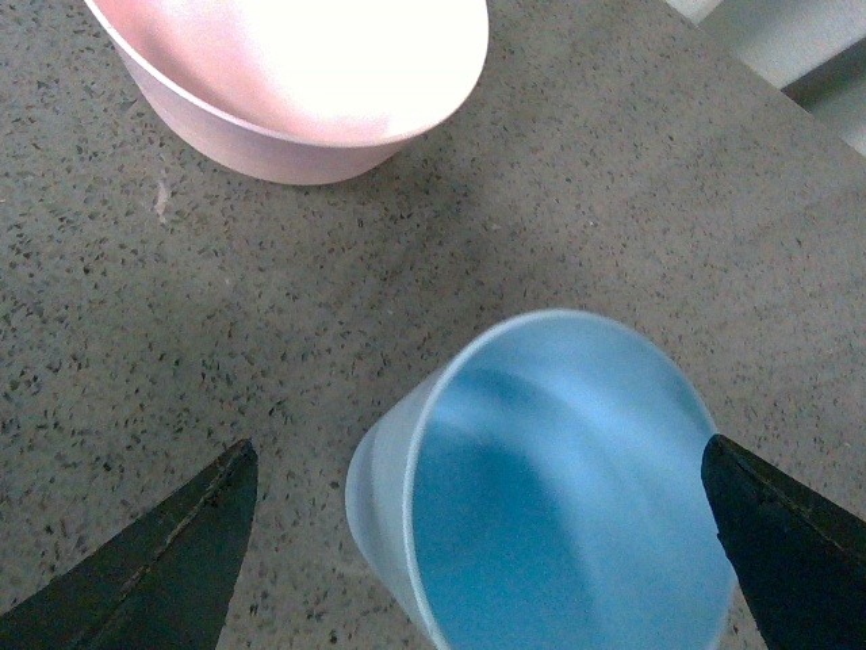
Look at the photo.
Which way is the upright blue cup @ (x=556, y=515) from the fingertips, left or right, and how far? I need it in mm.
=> 27mm right
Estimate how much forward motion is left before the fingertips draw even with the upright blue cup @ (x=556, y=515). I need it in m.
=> 0.031m
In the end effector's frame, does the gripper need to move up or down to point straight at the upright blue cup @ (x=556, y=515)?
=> down
